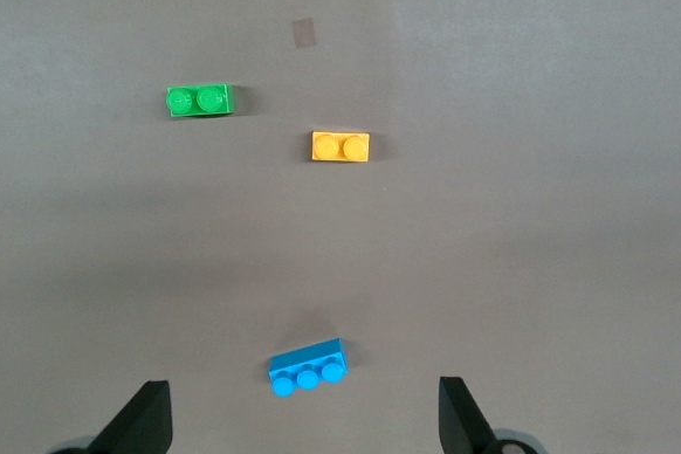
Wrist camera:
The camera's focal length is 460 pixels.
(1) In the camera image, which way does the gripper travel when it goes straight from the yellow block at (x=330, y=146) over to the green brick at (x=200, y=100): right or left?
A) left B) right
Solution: A) left
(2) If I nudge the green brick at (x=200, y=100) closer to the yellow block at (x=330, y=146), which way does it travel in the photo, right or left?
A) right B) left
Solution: A) right
